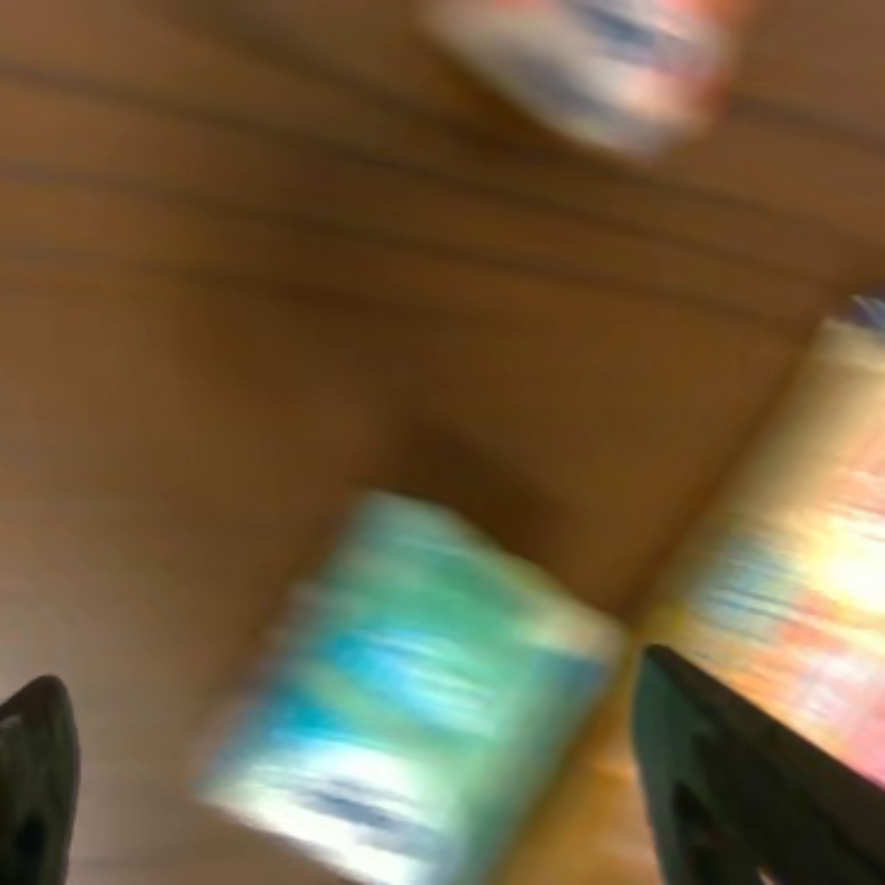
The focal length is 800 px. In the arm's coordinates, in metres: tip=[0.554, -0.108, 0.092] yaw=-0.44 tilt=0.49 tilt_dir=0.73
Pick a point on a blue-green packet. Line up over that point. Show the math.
Blue-green packet: at (443, 662)
Spot straight below the gripper: (250, 593)
Error right in the picture ≈ 0.036 m
Error up in the picture ≈ -0.010 m
Picture right, in the arm's axes = (cos(yaw), sin(yaw)) = (cos(-0.44), sin(-0.44)) = (0.905, -0.426)
Picture up, in the arm's axes = (-sin(yaw), cos(yaw)) = (0.426, 0.905)
Move = error right * picture right + error up * picture up = 0.036 * (0.905, -0.426) + (-0.010) * (0.426, 0.905) = (0.028, -0.024) m
New position = tip + move = (0.554, -0.108) + (0.028, -0.024) = (0.582, -0.132) m
Length of the move = sqrt(0.028^2 + (-0.024)^2) = 0.037 m
Lined up before moving (within 0.02 m)? 0.037 >= 0.02, so no
